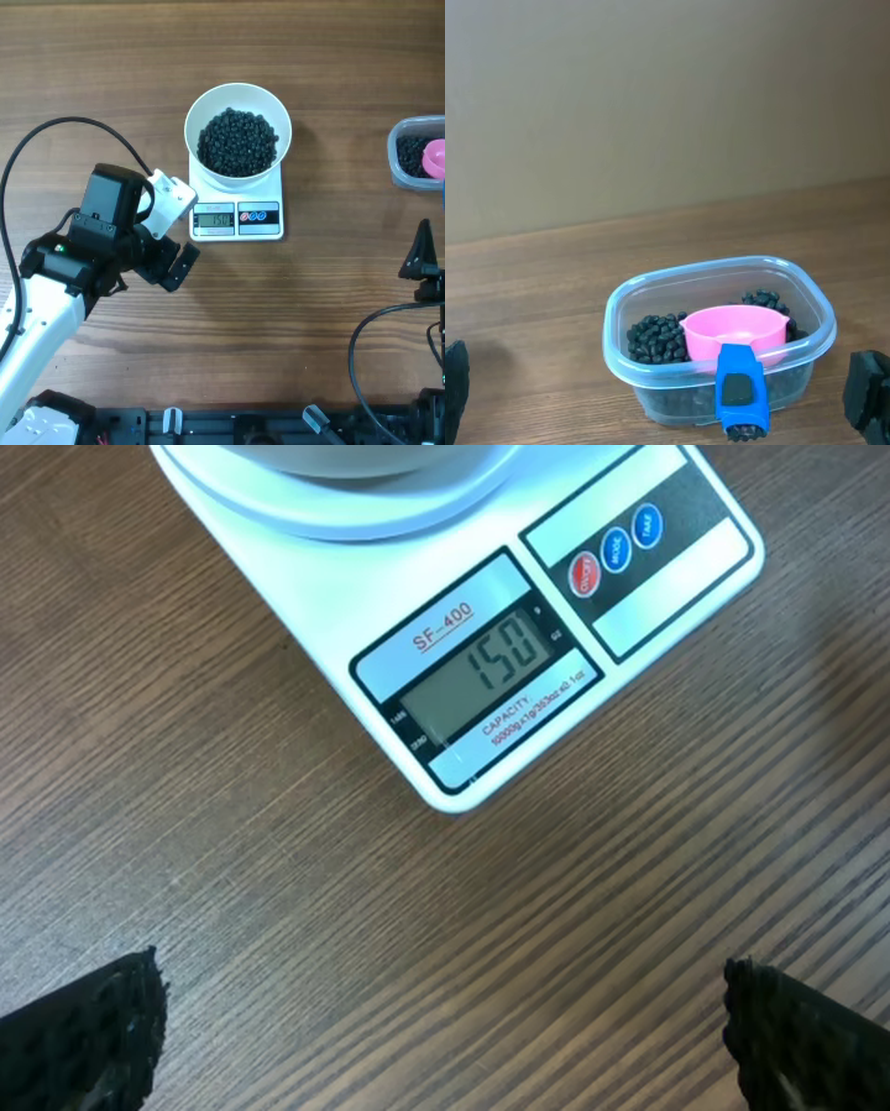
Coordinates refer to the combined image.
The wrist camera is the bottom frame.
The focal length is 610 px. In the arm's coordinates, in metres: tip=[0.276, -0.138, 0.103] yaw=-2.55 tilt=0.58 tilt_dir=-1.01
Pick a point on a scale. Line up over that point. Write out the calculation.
Scale: pixel (645, 554)
Spot straight below the gripper: (453, 916)
Error right in the image ~ 0.066 m
Error up in the image ~ 0.125 m
Image right, in the arm's axes = (cos(yaw), sin(yaw)) = (cos(-2.55), sin(-2.55)) = (-0.830, -0.558)
Image up, in the arm's axes = (-sin(yaw), cos(yaw)) = (0.558, -0.830)
Move = error right * image right + error up * image up = 0.066 * (-0.830, -0.558) + 0.125 * (0.558, -0.830) = (0.015, -0.141) m
Goal = tip + move = (0.276, -0.138) + (0.015, -0.141) = (0.291, -0.279) m
Length of the move = sqrt(0.015**2 + (-0.141)**2) = 0.142 m
Lined up to begin with (within 0.02 m)? 0.142 >= 0.02, so no
